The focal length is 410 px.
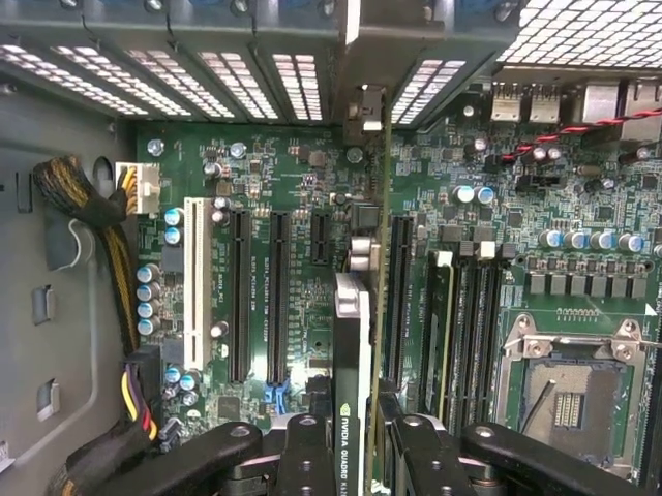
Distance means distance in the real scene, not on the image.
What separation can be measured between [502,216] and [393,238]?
0.06m

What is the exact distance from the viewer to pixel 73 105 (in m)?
0.17

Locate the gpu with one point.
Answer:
[352,342]

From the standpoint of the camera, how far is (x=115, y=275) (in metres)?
0.20

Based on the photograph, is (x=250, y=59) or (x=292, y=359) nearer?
(x=250, y=59)

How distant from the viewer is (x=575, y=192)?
20.5cm

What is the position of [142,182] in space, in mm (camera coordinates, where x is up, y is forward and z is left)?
(33, 186, 86)

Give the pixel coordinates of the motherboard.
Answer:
(579, 207)

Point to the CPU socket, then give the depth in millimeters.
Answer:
(564,397), 215 millimeters

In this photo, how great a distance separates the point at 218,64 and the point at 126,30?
0.03 metres

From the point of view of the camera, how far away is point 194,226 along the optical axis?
7.82 inches

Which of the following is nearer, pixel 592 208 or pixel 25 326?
pixel 25 326

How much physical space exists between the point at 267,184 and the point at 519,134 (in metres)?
0.13

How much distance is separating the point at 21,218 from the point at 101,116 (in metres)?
0.07

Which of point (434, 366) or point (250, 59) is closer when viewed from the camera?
point (250, 59)

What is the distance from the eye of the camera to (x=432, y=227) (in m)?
0.21

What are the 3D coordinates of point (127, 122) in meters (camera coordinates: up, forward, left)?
(0.065, 0.201, 0.100)

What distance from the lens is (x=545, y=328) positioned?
213 mm

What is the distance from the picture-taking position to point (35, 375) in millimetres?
152

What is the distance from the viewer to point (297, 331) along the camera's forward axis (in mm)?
214
